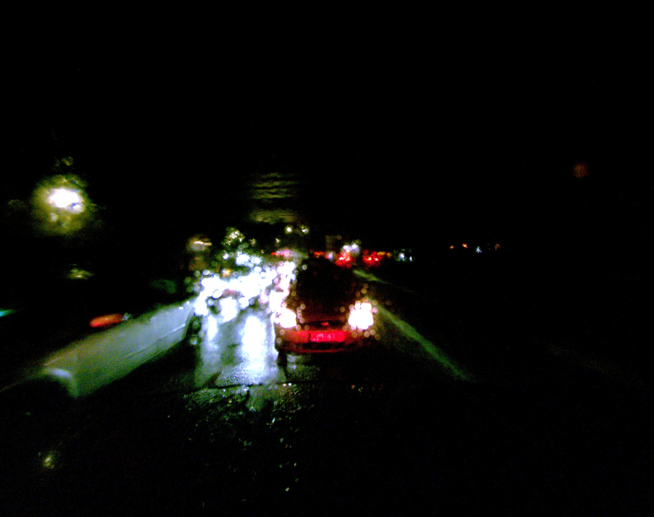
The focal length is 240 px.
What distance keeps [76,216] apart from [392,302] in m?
15.2

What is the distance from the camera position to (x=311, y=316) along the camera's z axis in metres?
3.63

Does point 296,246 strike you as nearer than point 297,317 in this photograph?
No

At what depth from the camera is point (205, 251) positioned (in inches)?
956

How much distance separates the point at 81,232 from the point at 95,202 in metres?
3.18

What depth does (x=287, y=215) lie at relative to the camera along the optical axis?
61.2ft

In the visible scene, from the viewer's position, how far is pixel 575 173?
2869mm

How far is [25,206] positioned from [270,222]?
1443cm

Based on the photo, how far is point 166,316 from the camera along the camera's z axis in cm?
359

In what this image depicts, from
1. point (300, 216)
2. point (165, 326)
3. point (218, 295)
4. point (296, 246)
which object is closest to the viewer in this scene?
point (165, 326)

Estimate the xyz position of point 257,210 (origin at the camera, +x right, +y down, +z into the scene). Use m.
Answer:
(-4.89, -3.37, 16.54)

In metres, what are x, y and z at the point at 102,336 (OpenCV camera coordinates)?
(-2.28, 0.79, 2.38)

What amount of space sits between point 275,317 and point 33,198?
1318 centimetres

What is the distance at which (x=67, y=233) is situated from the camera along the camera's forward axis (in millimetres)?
10981

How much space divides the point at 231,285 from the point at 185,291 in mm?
3845

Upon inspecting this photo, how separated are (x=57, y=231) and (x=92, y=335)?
12564 millimetres

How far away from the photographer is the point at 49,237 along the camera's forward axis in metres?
10.2

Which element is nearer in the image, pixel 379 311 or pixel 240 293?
pixel 379 311

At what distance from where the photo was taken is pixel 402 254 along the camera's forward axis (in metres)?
62.4

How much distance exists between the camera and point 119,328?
102 inches

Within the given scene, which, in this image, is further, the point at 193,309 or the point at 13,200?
the point at 13,200

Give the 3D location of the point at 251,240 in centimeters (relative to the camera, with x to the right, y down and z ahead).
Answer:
(-2422, -592, 7528)

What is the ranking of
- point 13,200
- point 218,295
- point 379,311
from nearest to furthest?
point 379,311
point 218,295
point 13,200
